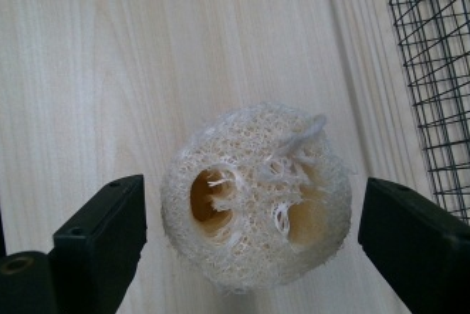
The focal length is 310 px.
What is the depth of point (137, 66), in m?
0.180
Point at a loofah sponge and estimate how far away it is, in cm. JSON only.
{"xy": [254, 188], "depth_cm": 10.0}
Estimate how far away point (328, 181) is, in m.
0.099
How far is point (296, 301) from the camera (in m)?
0.174
